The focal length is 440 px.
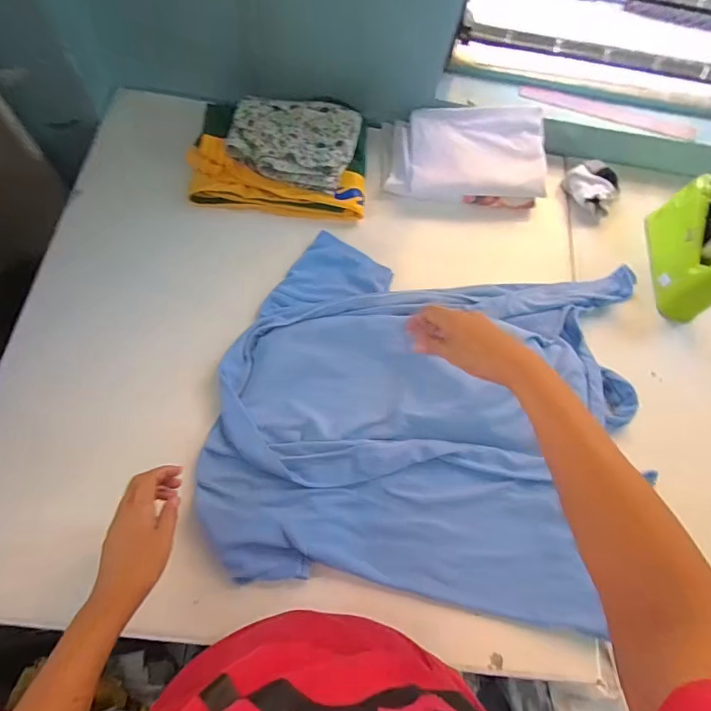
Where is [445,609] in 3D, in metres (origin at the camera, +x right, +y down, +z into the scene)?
(0.110, 0.312, 0.543)

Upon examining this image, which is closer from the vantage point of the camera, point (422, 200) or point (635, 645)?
point (635, 645)

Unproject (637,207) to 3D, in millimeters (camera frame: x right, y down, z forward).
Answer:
(539, -283, 844)

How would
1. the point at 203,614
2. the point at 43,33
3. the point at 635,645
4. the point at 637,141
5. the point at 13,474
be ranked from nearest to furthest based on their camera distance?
the point at 635,645
the point at 203,614
the point at 13,474
the point at 43,33
the point at 637,141

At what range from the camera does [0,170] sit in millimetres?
1043

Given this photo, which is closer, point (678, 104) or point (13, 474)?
point (13, 474)

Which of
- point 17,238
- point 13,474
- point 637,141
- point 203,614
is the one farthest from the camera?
point 17,238

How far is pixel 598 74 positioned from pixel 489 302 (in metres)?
0.518

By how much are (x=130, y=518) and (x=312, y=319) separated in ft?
1.055

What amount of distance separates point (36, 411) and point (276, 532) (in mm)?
357

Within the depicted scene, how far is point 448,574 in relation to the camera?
0.553 m

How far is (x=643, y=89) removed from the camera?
0.788 metres

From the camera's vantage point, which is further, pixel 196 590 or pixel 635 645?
pixel 196 590

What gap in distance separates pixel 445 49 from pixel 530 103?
6.56 inches

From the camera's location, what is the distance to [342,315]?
24.40 inches

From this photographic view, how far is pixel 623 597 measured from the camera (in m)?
0.289

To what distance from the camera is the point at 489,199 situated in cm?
72.4

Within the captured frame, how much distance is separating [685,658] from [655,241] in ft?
2.169

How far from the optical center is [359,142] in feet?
2.344

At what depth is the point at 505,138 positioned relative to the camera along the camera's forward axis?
0.721 metres

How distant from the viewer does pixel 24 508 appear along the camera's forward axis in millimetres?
555

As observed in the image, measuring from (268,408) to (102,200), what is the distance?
407 mm

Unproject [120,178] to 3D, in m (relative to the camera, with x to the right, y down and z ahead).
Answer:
(-0.357, -0.270, 0.671)
